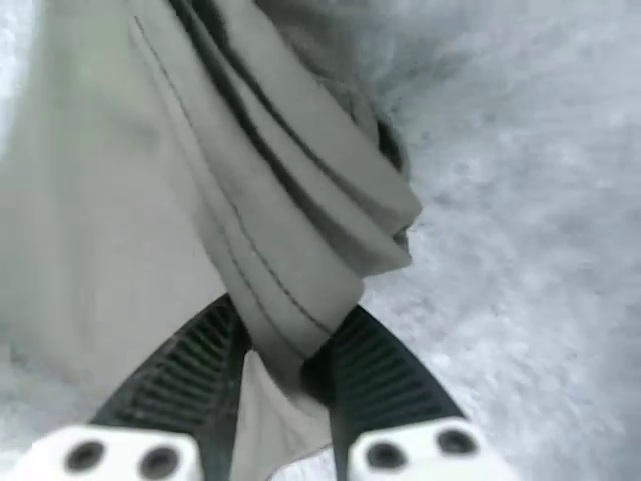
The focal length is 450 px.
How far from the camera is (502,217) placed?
0.524ft

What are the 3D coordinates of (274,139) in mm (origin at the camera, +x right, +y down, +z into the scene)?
(-11, -27, 130)

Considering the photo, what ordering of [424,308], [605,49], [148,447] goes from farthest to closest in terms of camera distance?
1. [424,308]
2. [605,49]
3. [148,447]

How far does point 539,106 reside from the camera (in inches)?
5.67

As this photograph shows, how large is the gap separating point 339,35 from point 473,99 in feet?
0.154

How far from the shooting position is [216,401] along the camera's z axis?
0.088 m

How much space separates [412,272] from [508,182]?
0.046 m

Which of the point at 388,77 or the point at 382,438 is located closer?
the point at 382,438

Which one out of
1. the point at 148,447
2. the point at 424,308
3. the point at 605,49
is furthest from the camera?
the point at 424,308

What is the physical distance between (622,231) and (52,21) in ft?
0.656

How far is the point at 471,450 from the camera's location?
0.078 m

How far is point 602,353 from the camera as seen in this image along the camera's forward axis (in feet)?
0.576

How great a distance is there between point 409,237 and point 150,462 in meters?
0.118

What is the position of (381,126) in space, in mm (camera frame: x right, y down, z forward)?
(22, -36, 152)

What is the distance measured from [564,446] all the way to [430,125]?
0.152 m

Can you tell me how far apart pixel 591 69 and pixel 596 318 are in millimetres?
90

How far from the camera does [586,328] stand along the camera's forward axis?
0.172m

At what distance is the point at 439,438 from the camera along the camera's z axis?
0.079m

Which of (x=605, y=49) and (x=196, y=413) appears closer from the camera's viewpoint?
(x=196, y=413)

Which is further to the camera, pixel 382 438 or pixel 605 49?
pixel 605 49

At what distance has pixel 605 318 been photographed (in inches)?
6.68

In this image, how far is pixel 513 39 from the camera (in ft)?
0.452

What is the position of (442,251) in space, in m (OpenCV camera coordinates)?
(0.047, 0.006, 0.168)
